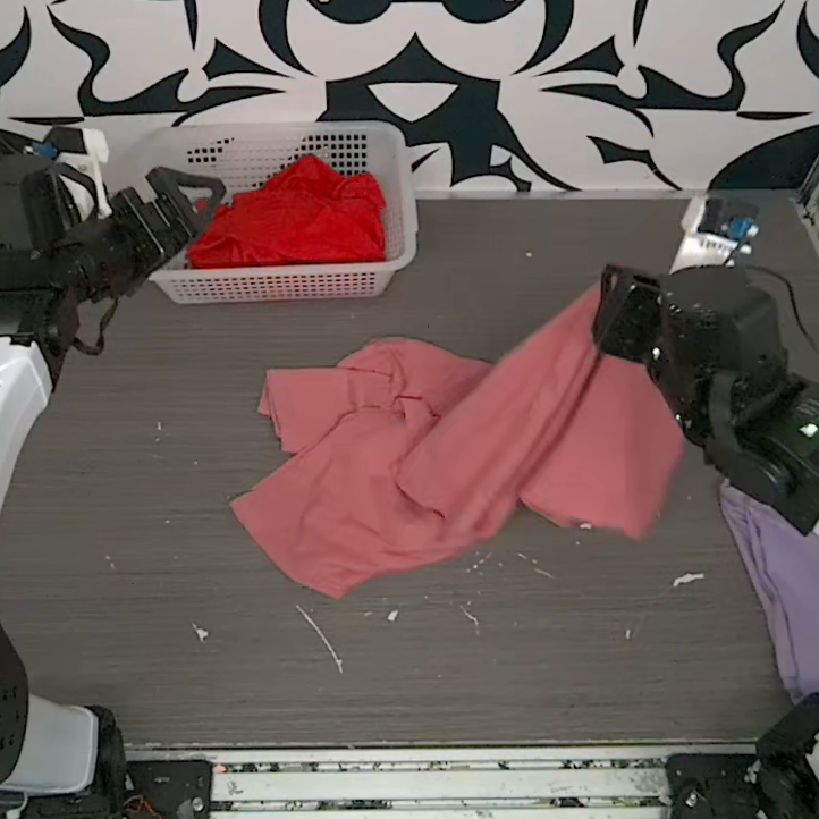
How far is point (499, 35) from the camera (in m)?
1.090
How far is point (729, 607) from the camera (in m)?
0.871
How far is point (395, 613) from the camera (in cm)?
86.2
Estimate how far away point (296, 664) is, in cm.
83.7
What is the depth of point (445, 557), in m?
0.897
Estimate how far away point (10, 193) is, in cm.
60.3
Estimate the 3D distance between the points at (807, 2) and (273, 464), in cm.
84.8
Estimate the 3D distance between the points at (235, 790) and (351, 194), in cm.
70.6
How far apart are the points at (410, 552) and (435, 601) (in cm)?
5.3
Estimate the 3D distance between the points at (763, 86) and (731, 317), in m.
0.754
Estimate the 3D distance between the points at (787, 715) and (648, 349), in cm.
33.3
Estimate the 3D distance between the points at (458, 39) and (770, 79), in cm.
42.4
